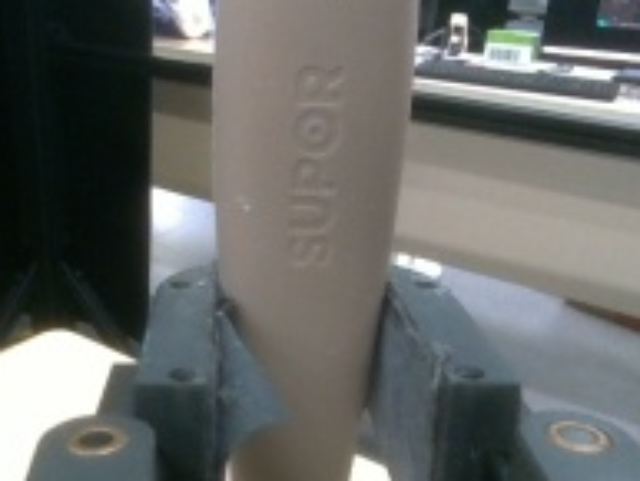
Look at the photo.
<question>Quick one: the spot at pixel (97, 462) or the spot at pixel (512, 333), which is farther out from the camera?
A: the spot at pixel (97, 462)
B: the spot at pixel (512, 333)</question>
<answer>B</answer>
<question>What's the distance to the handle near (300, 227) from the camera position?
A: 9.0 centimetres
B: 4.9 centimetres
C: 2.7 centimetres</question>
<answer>A</answer>
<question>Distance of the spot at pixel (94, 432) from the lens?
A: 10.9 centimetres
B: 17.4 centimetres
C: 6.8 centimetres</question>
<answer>C</answer>
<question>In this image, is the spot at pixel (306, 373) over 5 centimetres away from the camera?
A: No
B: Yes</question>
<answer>B</answer>
